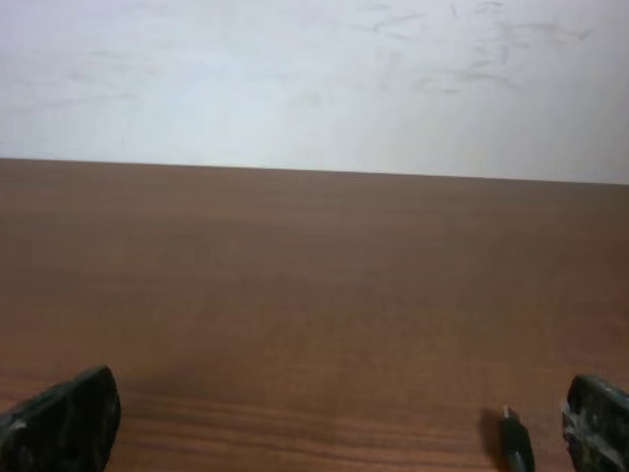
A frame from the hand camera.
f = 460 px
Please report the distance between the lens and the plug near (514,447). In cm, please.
approximately 25.1 centimetres

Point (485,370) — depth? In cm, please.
approximately 31.7 centimetres

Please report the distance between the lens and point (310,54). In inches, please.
approximately 21.8 inches

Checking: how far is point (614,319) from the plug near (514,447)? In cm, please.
approximately 17.6 centimetres

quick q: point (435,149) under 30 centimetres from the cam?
no

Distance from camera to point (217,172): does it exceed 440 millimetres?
yes

